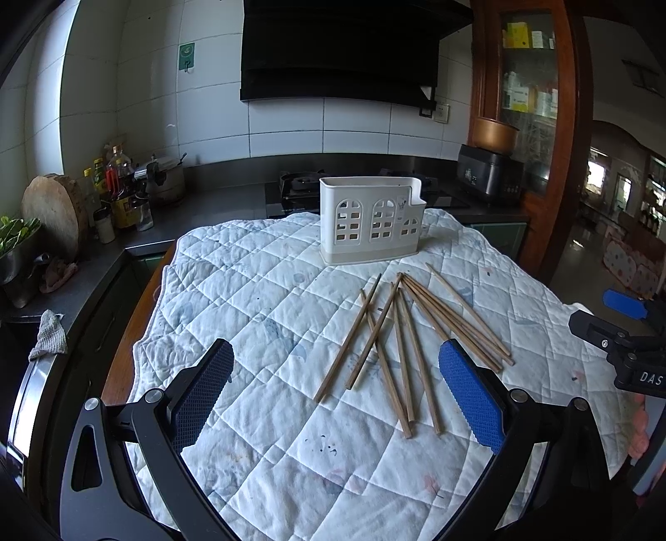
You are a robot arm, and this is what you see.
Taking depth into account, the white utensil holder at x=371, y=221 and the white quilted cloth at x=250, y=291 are 23.0 cm apart.
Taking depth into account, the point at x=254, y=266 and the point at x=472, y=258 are 44.0 cm apart.
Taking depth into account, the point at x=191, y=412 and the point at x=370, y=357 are 24.4 cm apart.
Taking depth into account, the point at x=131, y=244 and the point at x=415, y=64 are 132.5 cm apart.
